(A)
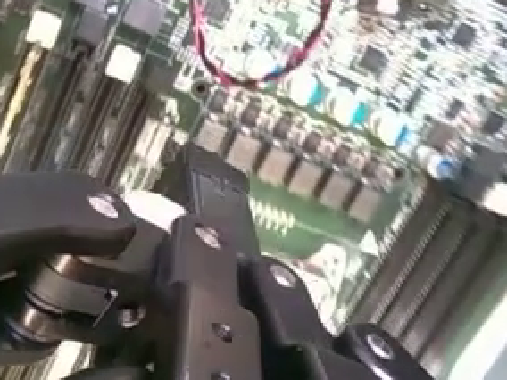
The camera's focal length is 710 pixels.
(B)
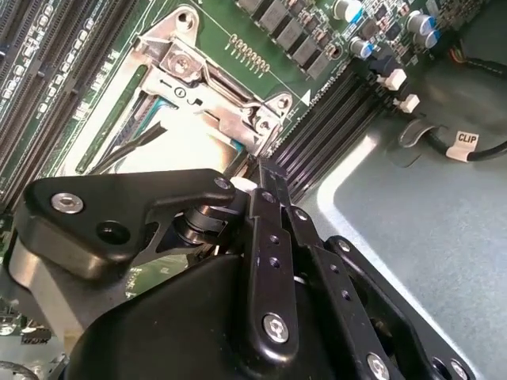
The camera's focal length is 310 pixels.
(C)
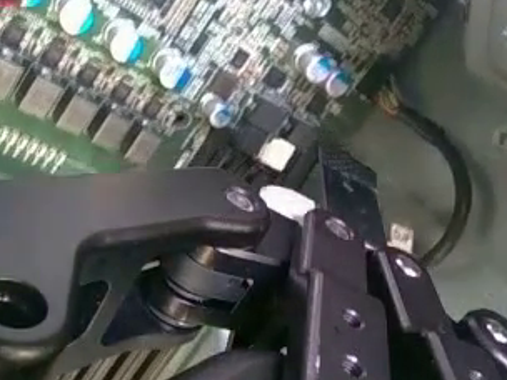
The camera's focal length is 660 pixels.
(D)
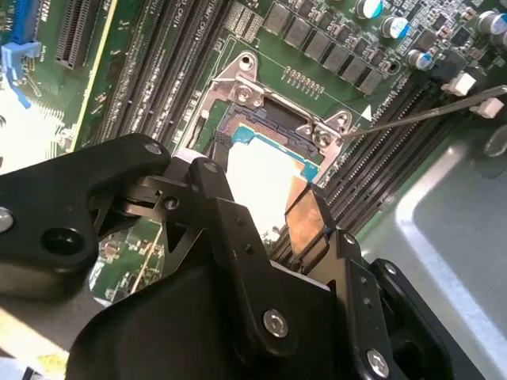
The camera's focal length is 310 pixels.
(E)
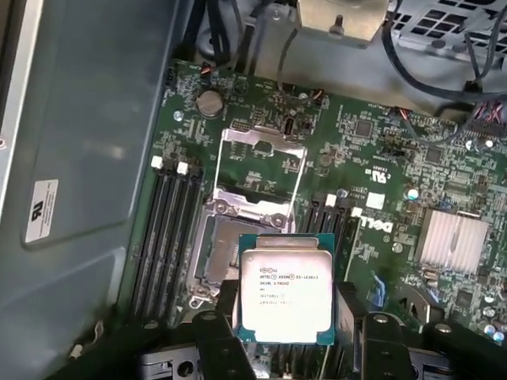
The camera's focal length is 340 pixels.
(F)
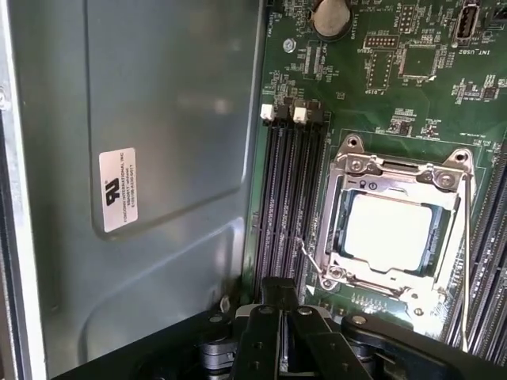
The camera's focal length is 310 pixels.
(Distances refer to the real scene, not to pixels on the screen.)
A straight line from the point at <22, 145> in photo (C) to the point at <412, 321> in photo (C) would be 0.120 m long.
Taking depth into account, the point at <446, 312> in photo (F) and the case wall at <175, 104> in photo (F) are 0.187 m apart.
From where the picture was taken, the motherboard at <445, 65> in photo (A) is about 0.208 m away.
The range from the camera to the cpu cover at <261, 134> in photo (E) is 0.265 m.
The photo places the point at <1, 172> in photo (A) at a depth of 0.192 m.
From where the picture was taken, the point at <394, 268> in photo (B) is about 0.154 m away.
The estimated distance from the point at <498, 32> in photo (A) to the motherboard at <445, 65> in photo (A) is 0.017 m.
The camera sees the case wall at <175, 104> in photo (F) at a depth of 0.135 m.
